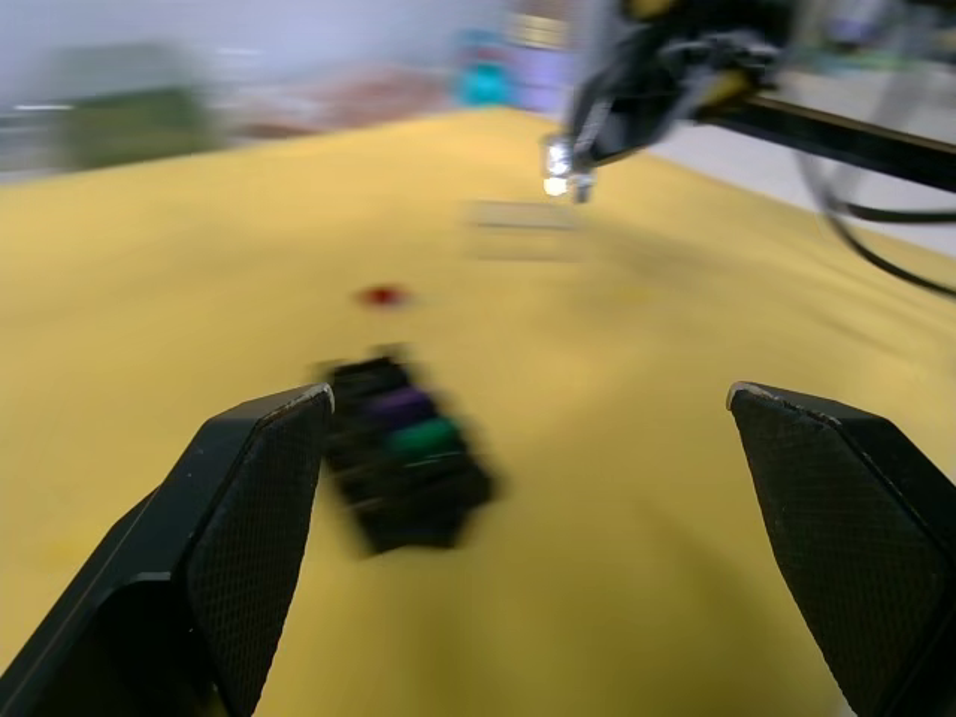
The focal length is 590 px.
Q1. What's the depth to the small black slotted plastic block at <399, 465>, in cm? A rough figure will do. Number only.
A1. 19

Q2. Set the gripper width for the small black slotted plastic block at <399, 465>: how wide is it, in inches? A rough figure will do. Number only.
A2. 2

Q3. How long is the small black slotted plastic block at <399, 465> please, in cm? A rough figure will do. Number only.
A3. 7

